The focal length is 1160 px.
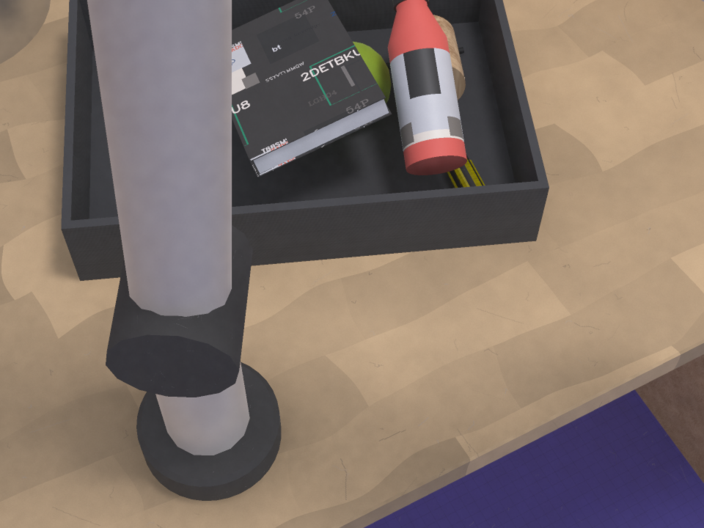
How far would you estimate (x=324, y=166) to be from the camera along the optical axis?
1.011 meters

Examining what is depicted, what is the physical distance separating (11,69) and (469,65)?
426mm

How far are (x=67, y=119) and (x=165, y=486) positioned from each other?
0.313 m

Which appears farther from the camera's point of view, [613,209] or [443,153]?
[613,209]

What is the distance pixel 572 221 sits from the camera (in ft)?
3.229

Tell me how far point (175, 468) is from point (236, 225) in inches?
7.78

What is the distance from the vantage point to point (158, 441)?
835 mm

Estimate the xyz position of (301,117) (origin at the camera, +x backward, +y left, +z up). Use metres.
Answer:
(-0.915, 0.040, 0.116)

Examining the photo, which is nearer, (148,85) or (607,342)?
(148,85)

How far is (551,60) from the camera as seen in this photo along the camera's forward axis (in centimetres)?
108.4

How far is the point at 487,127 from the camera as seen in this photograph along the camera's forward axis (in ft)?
3.398

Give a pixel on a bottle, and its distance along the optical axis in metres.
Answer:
(424, 91), 0.925 metres

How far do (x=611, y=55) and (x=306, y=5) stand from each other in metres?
0.296

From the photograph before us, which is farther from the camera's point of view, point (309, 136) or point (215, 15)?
point (309, 136)

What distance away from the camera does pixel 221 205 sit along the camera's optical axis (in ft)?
1.959

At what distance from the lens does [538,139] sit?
3.386 ft

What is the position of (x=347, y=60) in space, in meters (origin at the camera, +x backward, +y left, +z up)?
(-0.943, 0.004, 0.166)

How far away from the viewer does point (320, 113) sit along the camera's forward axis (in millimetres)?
912
